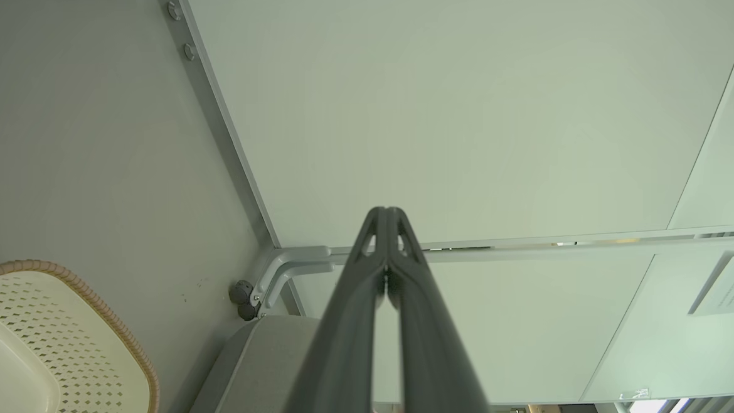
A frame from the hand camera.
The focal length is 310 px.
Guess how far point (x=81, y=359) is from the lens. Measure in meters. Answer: 0.400 m
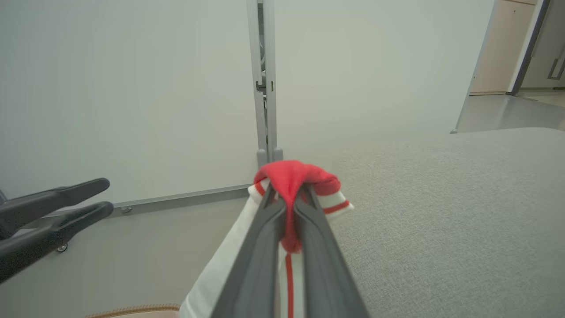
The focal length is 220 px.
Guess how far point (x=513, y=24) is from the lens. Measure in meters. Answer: 2.628 m
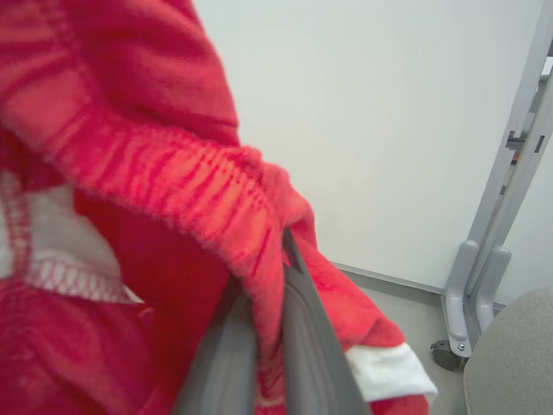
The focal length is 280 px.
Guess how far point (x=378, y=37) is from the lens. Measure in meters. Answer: 0.606 m
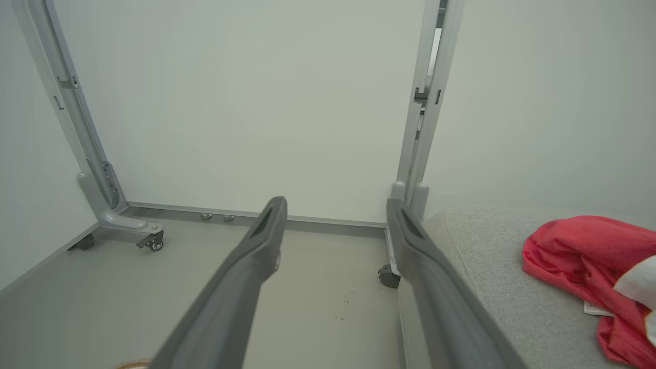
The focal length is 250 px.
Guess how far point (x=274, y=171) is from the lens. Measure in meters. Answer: 0.771 m
